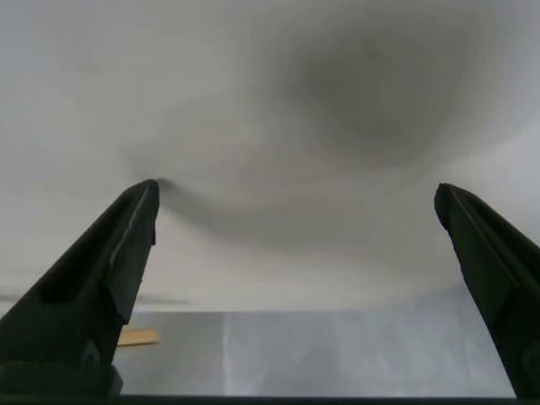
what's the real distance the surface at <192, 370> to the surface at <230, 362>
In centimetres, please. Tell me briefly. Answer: Roughly 10.7 centimetres.
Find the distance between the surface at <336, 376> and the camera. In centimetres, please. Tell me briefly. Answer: It's roughly 72.4 centimetres from the lens.
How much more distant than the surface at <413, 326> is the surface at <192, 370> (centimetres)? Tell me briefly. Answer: I'd say 14.5 centimetres.
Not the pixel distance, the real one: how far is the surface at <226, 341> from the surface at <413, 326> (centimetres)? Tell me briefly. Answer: Straight line: 43.5 centimetres.
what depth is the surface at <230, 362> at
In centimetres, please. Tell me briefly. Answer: Looks like 87.4 centimetres.
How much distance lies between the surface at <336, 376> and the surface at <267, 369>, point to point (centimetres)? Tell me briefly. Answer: 18.0 centimetres
